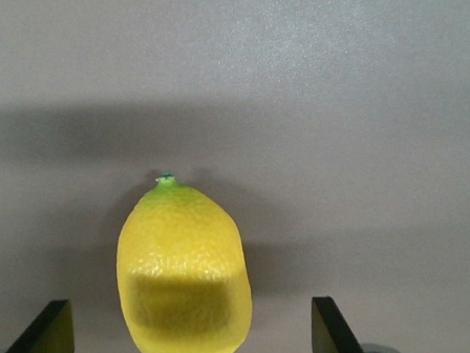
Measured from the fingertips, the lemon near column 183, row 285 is 8 millimetres away.
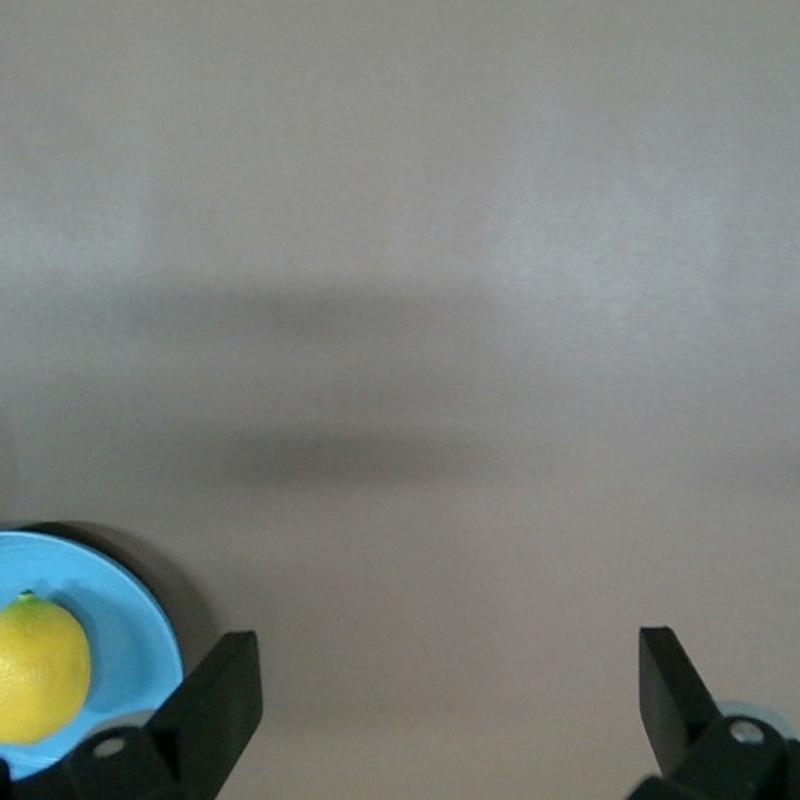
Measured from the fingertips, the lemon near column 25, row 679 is 355 millimetres away.
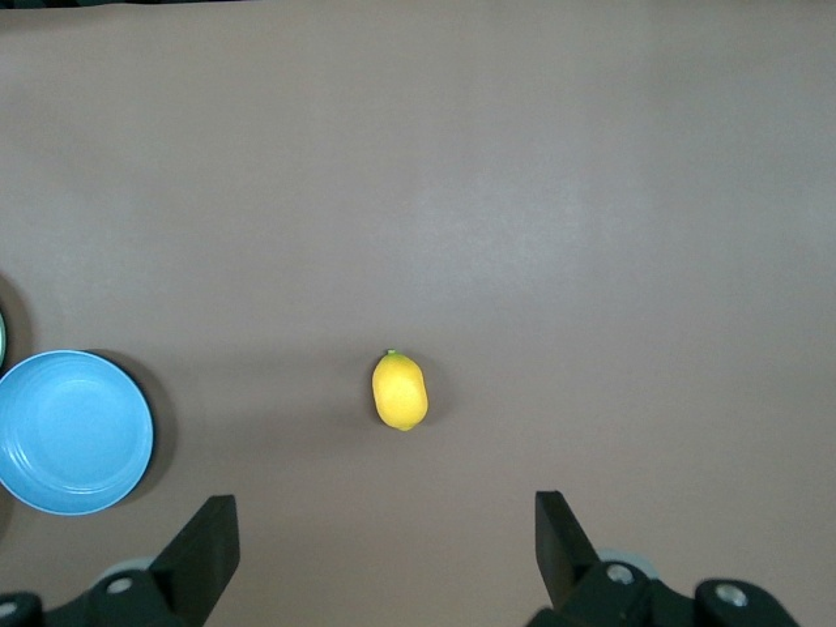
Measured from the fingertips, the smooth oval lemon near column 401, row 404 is 394 millimetres away.
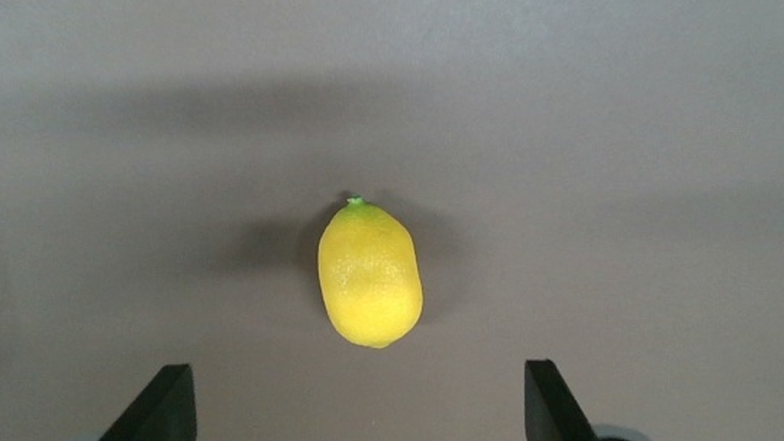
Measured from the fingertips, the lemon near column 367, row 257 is 153 millimetres away.
